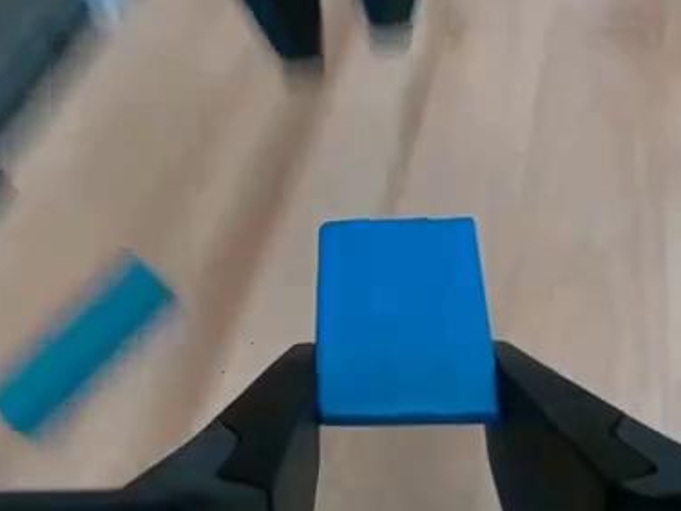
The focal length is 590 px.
Prompt: Farther one, pixel <129, 67> or pixel <613, 196>?
Response: The more distant is pixel <129, 67>.

Prompt: In this image, which is closer: pixel <212, 73> or pixel <354, 368>?
Response: Pixel <354, 368>, I think.

Prompt: Is the distance from the camera to pixel <537, 129> smaller than the distance from the camera to pixel <404, 493>?
Response: no

Prompt: Distance, pixel <129, 67> to pixel <537, 129> (centimeters)?
Response: approx 23.8 cm

Prompt: So how far away from us is pixel <533, 49> in this picture (centimeters)?
Response: It's 26.2 cm away.

Prompt: If I drew a straight line from pixel <613, 196> to pixel <354, 368>, how long would it be (centimeters)?
Response: I get 15.2 cm.

